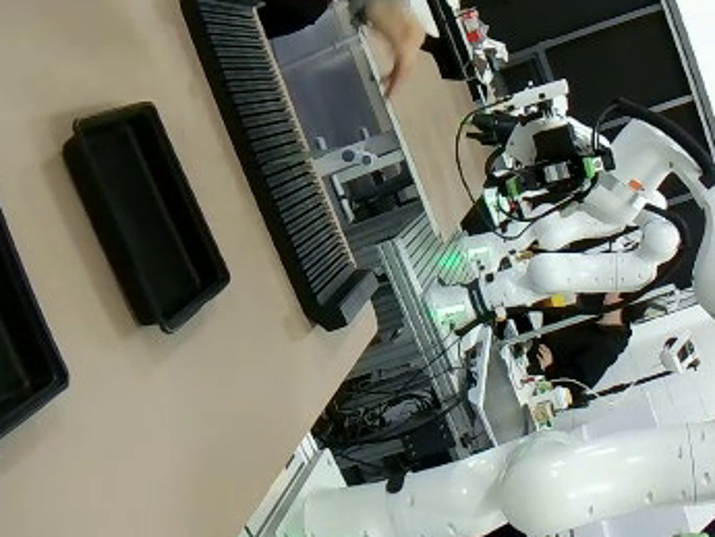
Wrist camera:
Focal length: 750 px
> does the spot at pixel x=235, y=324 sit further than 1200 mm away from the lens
nope
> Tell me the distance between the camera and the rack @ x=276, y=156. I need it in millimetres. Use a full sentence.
The rack @ x=276, y=156 is at a depth of 962 mm.
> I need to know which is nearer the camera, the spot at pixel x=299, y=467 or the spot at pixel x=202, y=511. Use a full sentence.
In the depth comparison of the spot at pixel x=299, y=467 and the spot at pixel x=202, y=511, the closer one is the spot at pixel x=202, y=511.
